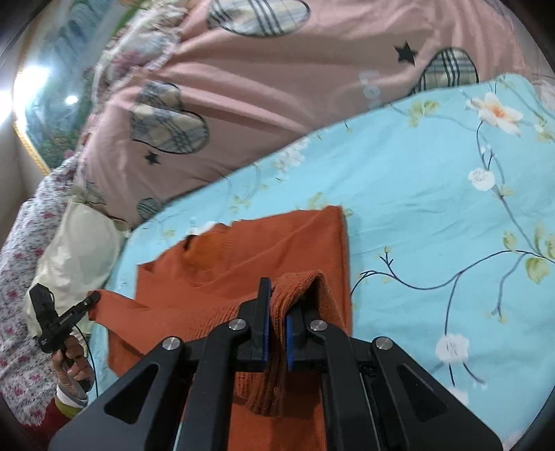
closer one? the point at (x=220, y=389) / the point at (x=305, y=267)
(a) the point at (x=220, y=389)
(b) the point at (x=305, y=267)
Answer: (a) the point at (x=220, y=389)
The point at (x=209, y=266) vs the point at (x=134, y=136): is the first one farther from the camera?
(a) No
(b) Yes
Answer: (a) No
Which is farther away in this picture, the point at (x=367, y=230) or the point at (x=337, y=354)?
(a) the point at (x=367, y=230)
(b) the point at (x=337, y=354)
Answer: (a) the point at (x=367, y=230)
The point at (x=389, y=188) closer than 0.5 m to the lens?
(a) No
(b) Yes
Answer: (b) Yes
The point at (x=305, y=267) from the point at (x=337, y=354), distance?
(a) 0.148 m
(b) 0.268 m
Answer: (a) 0.148 m
